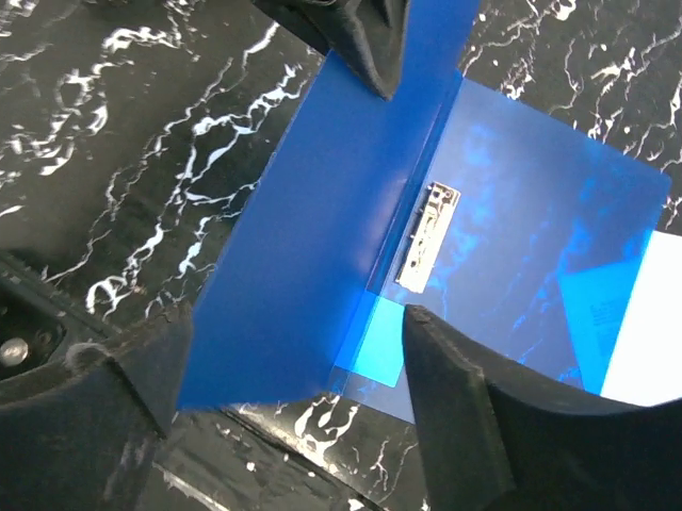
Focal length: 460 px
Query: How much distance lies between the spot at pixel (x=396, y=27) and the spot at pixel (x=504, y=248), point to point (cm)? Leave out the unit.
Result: 29.1
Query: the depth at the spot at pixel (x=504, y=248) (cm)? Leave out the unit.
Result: 44.6
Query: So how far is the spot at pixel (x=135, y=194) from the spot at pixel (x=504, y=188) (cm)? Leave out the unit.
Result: 34.0
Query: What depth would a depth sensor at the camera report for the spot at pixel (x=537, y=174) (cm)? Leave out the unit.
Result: 46.2
